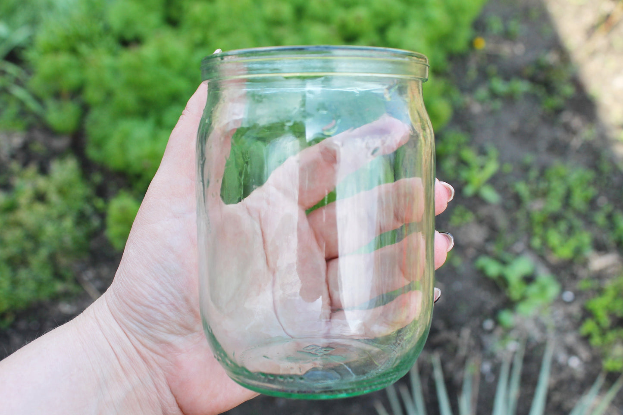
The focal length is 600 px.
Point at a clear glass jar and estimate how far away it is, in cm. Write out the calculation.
Location: (316, 218)
Edge pixels: (314, 46), (316, 397)
Apparent size = sqrt((316 - 314)^2 + (397 - 46)^2) = 351 px
Physical size ≈ 12.4 cm
Depth = focal length * physical size / apparent size = 600 * 12.4 / 351 = 21.2 cm
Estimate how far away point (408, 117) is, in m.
0.208
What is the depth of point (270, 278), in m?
0.214
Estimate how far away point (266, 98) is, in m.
0.201
